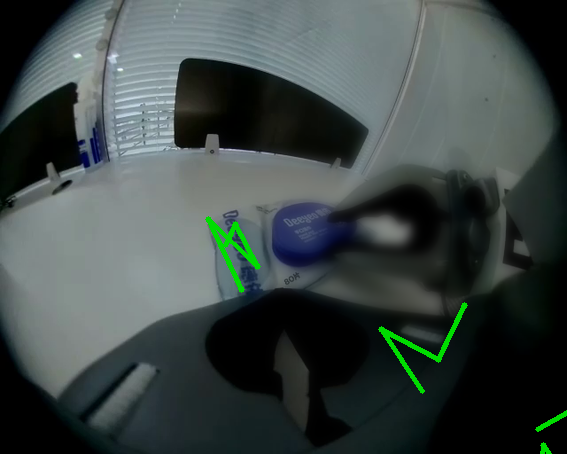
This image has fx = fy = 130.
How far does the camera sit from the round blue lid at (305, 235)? Looks like 11.7 cm.
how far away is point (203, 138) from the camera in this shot 29.2 cm.
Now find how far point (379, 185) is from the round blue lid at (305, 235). About 7.4 cm, straight-line.
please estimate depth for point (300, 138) That's 42.6 cm.
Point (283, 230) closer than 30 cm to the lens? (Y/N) Y
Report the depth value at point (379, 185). 8.8 cm, roughly.
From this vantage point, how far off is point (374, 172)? Roughly 76.9 cm.
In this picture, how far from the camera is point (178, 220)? Maybe 13.8 cm.
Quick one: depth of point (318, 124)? Depth: 41.0 cm.
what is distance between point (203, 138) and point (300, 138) It's about 31.8 cm.
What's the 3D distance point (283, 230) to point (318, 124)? approx 48.9 cm
